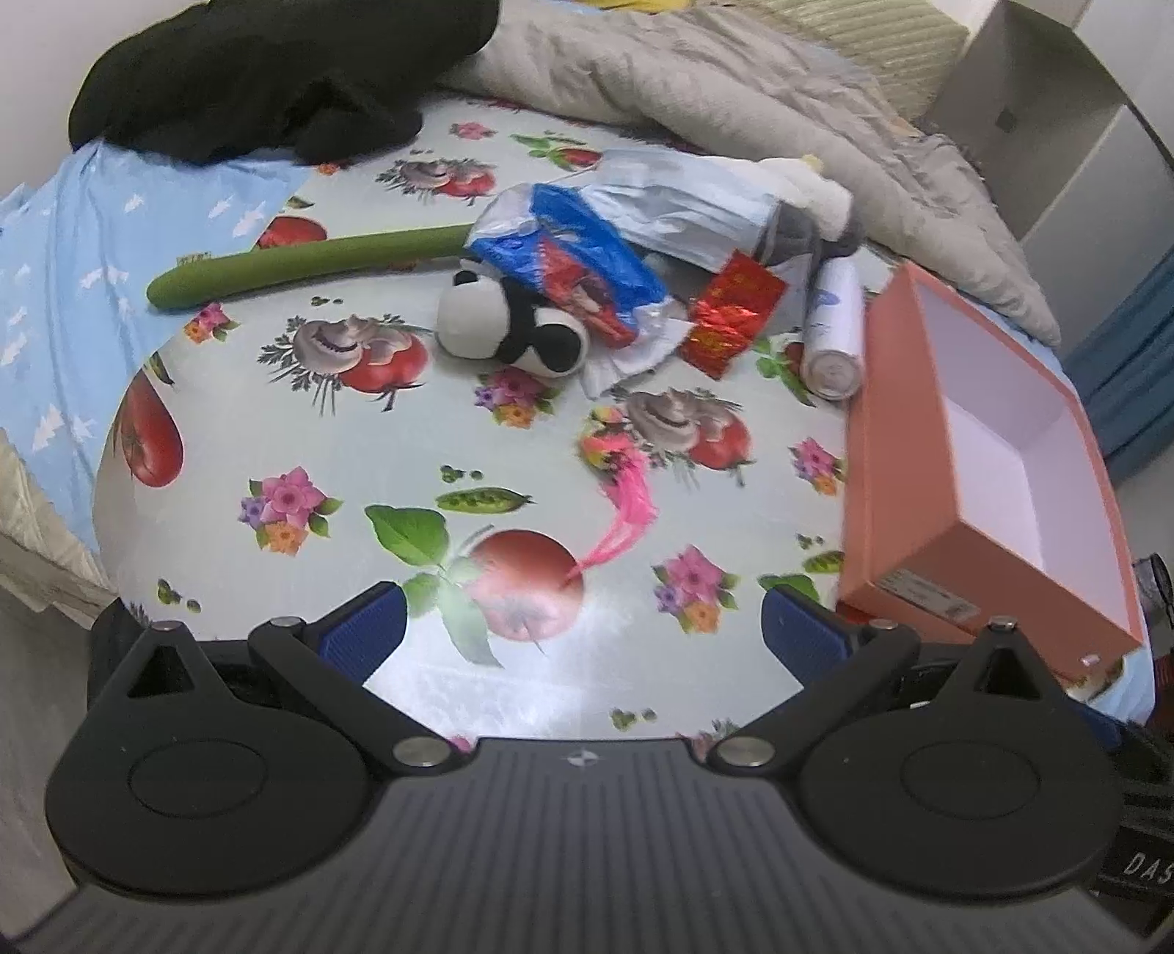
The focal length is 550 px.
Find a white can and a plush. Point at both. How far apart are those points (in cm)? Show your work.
White can: pixel (833, 332), depth ≈ 46.2 cm
Plush: pixel (486, 316), depth ≈ 35.5 cm
Gap in the image plane ≈ 29.6 cm
Depth gap = 46.2 - 35.5 = 10.7 cm
Straight-line distance = √(gap in the image plane² + depth gap²) = √(29.6² + 10.7²) = 31.5 cm
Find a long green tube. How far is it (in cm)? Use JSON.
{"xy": [205, 279], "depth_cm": 33.5}
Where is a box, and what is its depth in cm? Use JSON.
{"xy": [980, 508], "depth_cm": 47.1}
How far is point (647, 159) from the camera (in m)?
0.443
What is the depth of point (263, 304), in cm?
36.3
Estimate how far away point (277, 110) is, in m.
0.424
